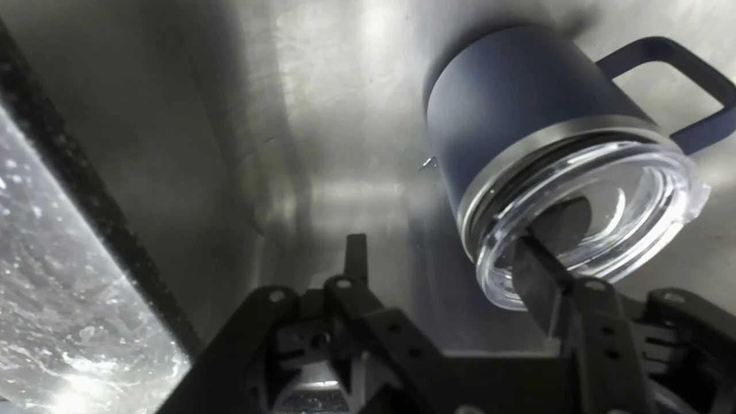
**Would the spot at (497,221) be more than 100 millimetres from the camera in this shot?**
yes

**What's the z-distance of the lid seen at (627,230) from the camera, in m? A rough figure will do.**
~0.18 metres

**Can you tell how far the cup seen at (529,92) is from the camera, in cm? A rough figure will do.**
~17 centimetres

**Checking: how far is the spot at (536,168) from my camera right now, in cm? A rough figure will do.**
~15 centimetres

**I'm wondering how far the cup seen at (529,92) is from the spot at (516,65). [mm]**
~23 millimetres

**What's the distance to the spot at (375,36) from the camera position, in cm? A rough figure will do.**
~22 centimetres

